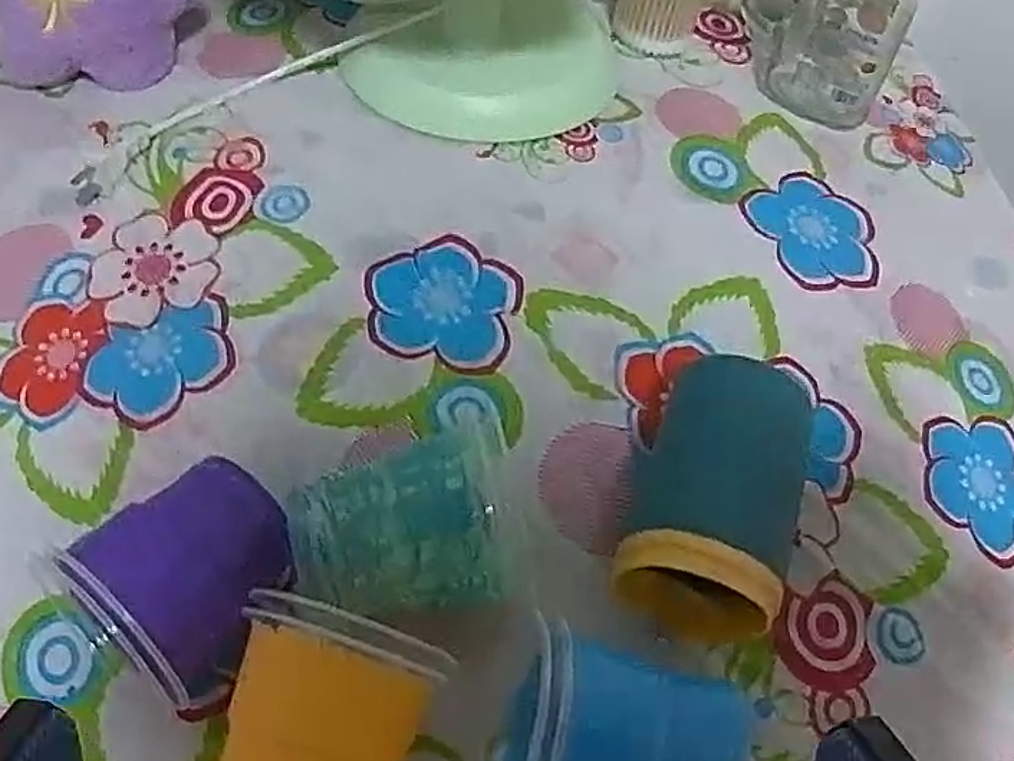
Question: Which sits closer to the frame's left border: the glittery green cup at pixel <412, 519> or the purple cup at pixel <183, 562>?
Answer: the purple cup

Question: Suppose this photo were printed on window glass so it reads correctly from indoors. Seen from indoors, is the glittery green cup at pixel <412, 519> to the right or left of the blue cup at pixel <621, 734>?
Answer: left

Question: From the camera's view, which of left or right makes the statement 'the blue cup at pixel <621, 734> lies to the ___ of the orange cup at pixel <312, 727>' true?
Answer: right

